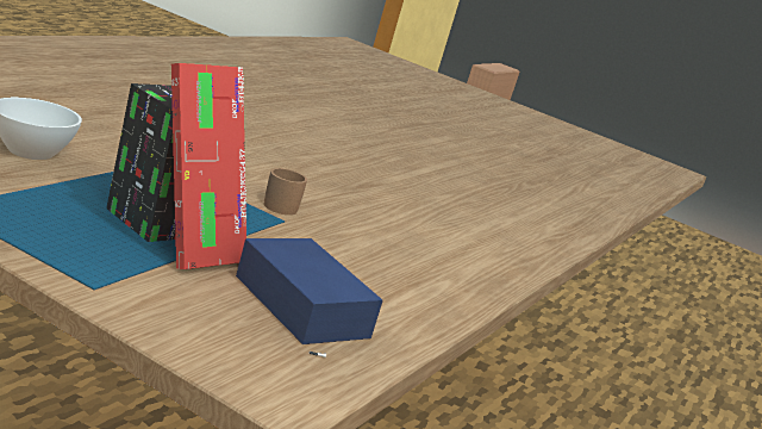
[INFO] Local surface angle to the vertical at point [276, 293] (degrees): 0
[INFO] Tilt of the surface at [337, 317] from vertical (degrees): 0
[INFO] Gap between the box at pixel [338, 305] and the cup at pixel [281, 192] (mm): 179
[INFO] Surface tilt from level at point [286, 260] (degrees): 0
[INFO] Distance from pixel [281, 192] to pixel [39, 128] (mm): 308
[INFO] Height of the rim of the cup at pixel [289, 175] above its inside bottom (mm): 45
